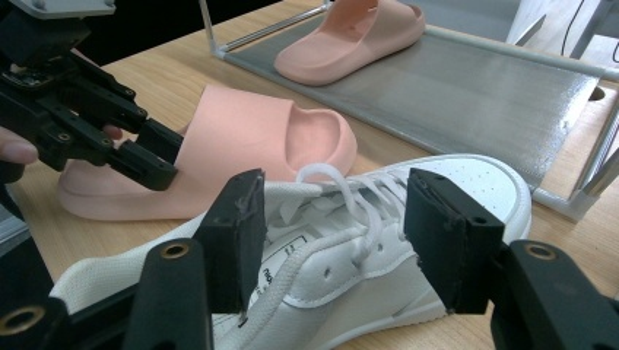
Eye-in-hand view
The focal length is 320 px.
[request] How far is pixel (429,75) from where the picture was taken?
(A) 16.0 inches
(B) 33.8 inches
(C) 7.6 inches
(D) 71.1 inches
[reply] (A) 16.0 inches
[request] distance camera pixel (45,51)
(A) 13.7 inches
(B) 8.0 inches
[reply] (B) 8.0 inches
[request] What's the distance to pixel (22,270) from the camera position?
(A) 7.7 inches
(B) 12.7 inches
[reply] (B) 12.7 inches
